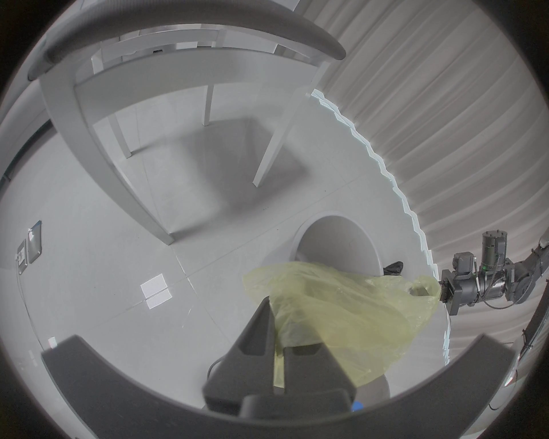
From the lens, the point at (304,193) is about 577 millimetres away.
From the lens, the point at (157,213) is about 355 millimetres away.
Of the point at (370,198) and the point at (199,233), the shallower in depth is the point at (199,233).
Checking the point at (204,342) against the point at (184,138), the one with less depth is the point at (204,342).
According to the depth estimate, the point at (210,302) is 329 millimetres from the camera.
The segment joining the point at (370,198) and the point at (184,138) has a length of 967 millimetres.
